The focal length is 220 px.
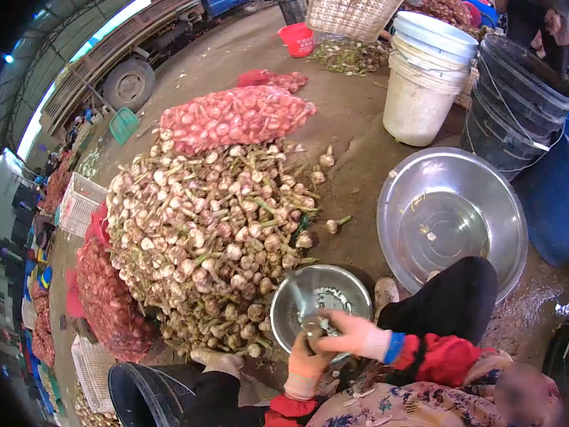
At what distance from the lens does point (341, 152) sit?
3.254ft

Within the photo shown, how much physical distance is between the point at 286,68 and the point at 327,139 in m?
0.97

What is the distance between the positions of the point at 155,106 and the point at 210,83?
1.15 m

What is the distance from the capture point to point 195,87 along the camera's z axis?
2049 mm

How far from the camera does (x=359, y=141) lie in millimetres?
982

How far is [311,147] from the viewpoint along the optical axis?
1.03m

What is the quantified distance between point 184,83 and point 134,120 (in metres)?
0.82

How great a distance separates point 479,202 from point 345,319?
76.8cm

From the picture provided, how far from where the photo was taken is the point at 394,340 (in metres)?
0.28

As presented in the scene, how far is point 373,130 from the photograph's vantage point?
984 millimetres

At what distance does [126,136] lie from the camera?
229.8 cm

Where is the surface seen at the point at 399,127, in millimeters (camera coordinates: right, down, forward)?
(478, -371, 795)

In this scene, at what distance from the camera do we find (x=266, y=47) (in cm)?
195.1

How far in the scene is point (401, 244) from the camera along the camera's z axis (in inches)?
28.80

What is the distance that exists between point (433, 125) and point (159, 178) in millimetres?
1119

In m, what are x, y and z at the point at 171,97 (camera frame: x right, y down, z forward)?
(-1.512, -1.510, 2.319)

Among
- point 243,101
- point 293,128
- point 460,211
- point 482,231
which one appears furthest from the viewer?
point 293,128

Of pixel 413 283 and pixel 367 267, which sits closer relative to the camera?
pixel 413 283

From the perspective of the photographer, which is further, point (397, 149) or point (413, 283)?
point (397, 149)

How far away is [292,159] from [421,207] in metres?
0.62

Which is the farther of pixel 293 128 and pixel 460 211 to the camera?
pixel 293 128

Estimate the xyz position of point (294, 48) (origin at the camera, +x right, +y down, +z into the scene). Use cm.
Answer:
(4.5, -137.6, 146.0)

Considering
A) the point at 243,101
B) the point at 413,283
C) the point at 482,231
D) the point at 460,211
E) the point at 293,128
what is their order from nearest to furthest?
the point at 413,283 < the point at 482,231 < the point at 460,211 < the point at 243,101 < the point at 293,128
